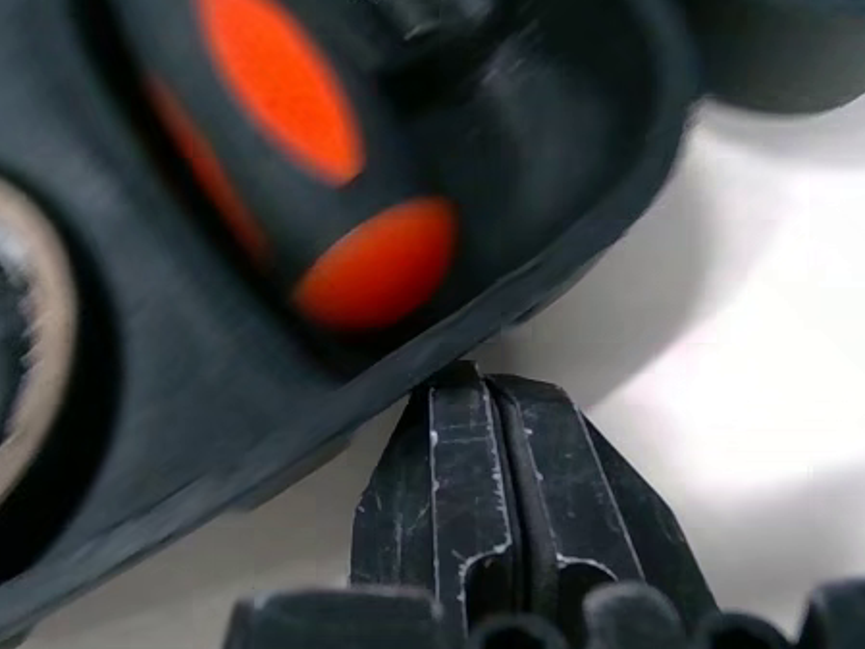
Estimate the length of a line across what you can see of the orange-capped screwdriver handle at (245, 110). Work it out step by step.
True size ≈ 2.5 cm
Edge pixels: (181, 152), (335, 53)
Apparent size = √((335 - 181)² + (152 - 53)²) = 183 px
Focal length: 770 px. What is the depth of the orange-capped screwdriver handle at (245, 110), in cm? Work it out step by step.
Depth = focal length × true size / apparent size = 770 × 2.5 / 183 = 10.5 cm
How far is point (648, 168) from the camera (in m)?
0.092
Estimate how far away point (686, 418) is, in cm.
10.7
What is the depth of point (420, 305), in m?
0.104
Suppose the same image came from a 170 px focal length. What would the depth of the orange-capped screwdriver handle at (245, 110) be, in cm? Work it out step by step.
Depth = focal length × true size / apparent size = 170 × 2.5 / 183 = 2.3 cm
